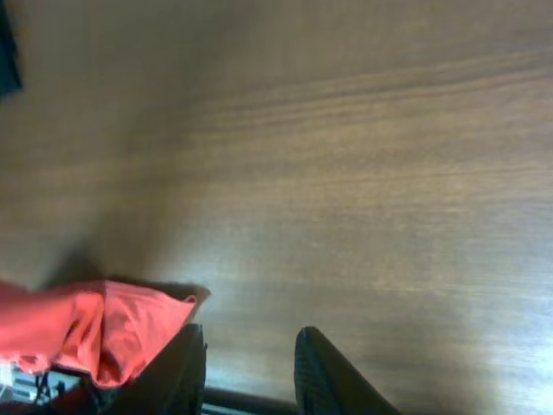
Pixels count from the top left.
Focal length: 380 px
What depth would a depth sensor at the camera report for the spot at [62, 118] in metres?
Looks like 0.538m.

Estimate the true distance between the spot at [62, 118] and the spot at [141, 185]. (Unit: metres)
0.183m

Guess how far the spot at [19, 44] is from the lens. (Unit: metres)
Its depth is about 0.569m.

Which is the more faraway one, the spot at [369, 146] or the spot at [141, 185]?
The spot at [141, 185], it's more distant.

